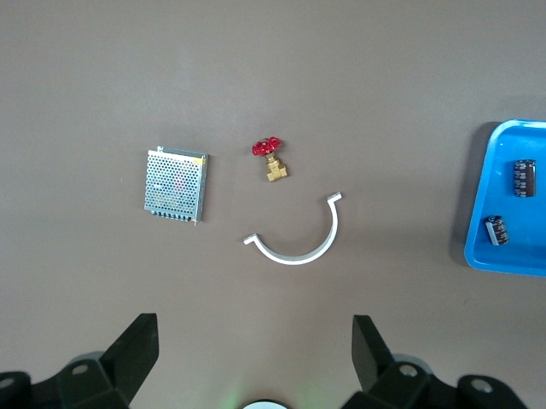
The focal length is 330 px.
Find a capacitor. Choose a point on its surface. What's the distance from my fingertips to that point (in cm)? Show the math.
Where the fingertips would meet: at (254, 333), depth ≈ 16.4 cm
Capacitor: at (523, 178), depth ≈ 56.0 cm
Ahead = object depth - fingertip depth = 56.0 - 16.4 = 39.6 cm
Right of the fingertips ≈ 43.3 cm
Down from the fingertips ≈ -11.3 cm
Total distance = √(ahead² + right² + down²) = √(39.6² + 43.3² + (-11.3)²) = 59.8 cm
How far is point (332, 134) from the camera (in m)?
0.590
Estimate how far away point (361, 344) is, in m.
0.135
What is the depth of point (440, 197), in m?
0.599
